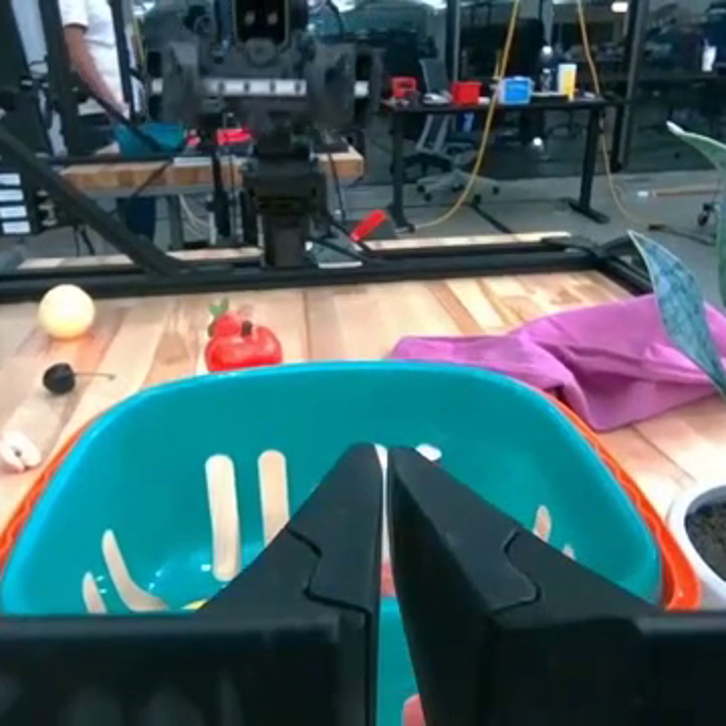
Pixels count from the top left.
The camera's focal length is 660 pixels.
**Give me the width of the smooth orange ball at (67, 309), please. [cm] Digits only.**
4.9

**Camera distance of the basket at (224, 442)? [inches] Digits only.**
12.8

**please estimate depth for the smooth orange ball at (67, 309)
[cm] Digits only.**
62.6

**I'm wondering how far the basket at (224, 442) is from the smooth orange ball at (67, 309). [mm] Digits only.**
372

